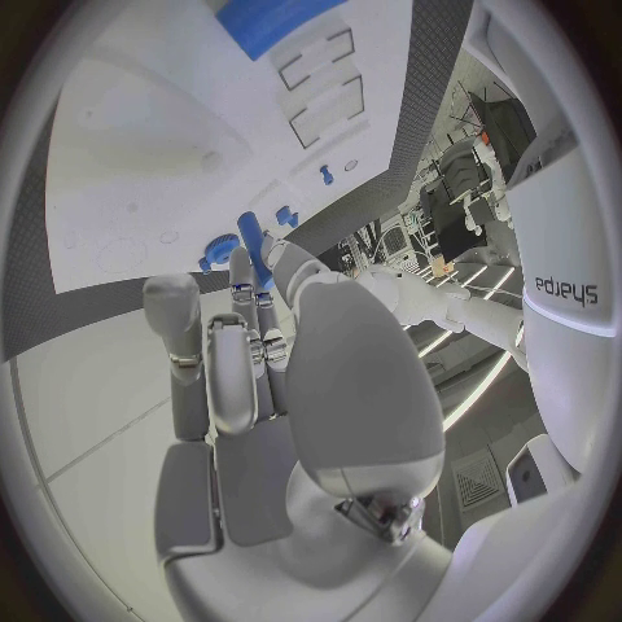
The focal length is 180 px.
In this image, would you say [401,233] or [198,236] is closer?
[198,236]

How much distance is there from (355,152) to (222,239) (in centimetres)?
21.6

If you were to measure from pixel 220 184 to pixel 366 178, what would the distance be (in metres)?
0.257

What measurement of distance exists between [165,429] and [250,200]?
1028 millimetres

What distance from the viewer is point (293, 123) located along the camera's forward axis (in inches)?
4.35

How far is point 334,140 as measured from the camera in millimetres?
162

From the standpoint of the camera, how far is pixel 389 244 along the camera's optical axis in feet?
7.995

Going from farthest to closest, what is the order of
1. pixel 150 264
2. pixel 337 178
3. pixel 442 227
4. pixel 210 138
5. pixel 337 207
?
1. pixel 442 227
2. pixel 337 207
3. pixel 337 178
4. pixel 150 264
5. pixel 210 138

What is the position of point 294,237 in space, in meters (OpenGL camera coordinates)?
(-0.025, 0.136, -0.396)

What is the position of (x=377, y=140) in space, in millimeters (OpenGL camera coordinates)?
(101, 190, -188)

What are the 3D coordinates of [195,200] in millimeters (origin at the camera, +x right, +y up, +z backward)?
(-111, 89, -142)

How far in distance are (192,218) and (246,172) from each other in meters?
0.074

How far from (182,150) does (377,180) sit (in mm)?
359

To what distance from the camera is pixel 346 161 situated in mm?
208

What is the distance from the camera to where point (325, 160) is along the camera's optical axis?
19.0 centimetres

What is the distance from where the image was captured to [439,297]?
1.319ft

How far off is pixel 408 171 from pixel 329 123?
0.328m

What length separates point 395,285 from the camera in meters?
0.382

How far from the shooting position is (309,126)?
0.392 feet

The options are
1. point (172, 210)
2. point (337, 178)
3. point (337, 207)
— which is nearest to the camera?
point (172, 210)

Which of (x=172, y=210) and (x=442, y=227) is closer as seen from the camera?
(x=172, y=210)

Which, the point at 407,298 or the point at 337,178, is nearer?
the point at 337,178

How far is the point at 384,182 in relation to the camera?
33.4cm
